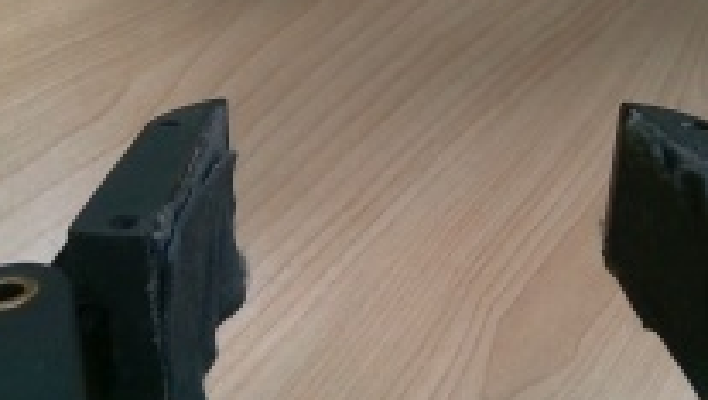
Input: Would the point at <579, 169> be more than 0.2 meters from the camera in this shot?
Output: Yes.
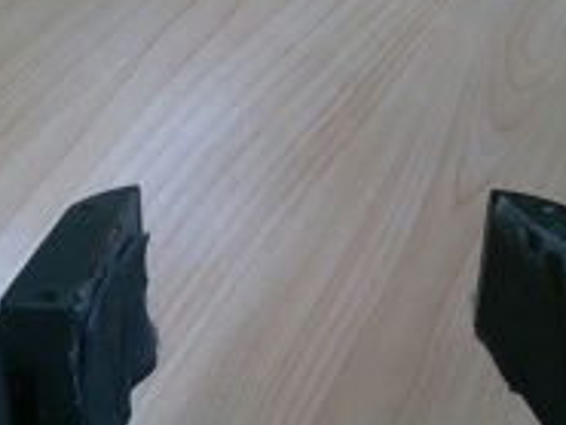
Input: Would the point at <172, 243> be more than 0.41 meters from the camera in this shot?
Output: No.
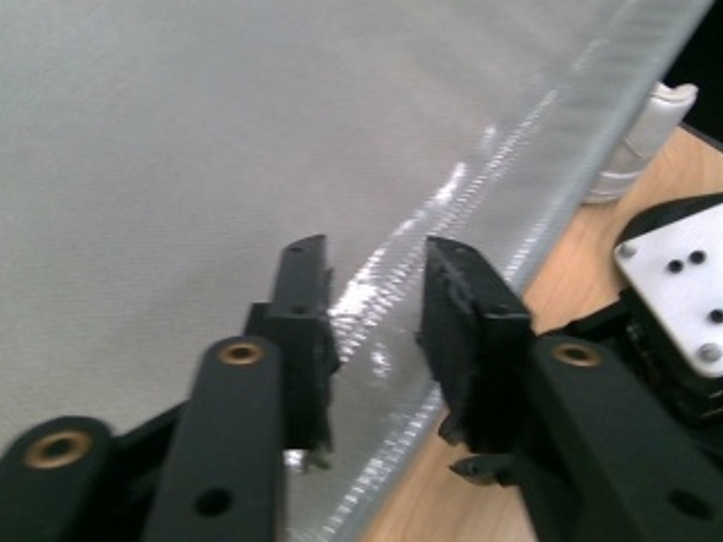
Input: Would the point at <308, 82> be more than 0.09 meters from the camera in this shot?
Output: Yes.
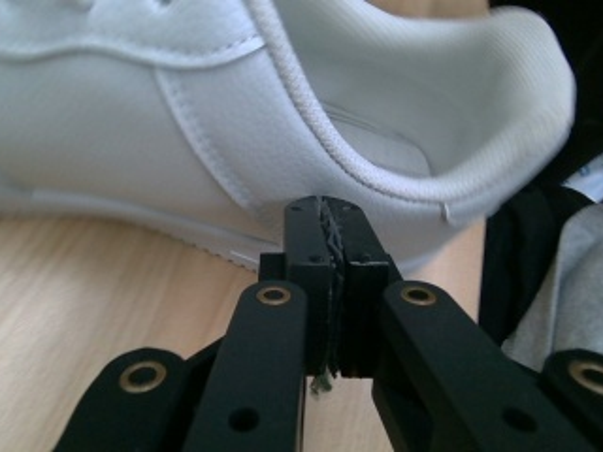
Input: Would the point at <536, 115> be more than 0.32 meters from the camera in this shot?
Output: No.
